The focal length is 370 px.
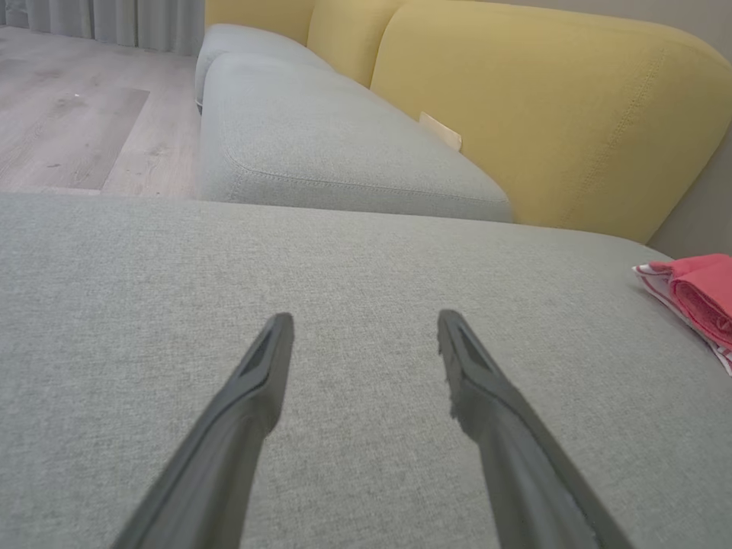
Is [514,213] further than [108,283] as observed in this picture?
Yes

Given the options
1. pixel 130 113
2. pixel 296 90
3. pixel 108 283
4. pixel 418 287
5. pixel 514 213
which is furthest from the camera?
pixel 130 113

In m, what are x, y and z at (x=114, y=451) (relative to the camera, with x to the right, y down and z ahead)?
(-0.098, 0.069, 0.139)

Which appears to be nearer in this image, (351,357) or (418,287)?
(351,357)

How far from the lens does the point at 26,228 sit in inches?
9.66

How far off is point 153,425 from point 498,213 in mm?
689

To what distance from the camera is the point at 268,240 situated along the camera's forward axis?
0.975 ft

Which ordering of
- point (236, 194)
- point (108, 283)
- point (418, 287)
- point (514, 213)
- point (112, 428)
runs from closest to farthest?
point (112, 428) → point (108, 283) → point (418, 287) → point (236, 194) → point (514, 213)

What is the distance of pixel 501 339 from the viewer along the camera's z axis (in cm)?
25.3

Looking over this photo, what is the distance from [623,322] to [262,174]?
0.475 m

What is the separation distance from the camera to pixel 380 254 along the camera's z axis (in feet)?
1.035

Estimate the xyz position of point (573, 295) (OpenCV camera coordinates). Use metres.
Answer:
(0.187, 0.019, 0.334)

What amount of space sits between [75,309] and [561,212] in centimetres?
75.9

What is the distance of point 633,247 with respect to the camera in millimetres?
575

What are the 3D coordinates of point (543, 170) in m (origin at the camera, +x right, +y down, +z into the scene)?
(0.348, -0.205, 0.739)

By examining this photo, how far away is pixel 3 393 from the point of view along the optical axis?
146mm

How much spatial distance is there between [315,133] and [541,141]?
444 millimetres

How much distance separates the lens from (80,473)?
0.129 m

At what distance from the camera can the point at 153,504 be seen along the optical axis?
0.054 metres

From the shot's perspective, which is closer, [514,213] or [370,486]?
[370,486]

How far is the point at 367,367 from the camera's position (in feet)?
0.669

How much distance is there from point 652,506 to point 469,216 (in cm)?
56.1

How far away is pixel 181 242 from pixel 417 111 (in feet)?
3.536
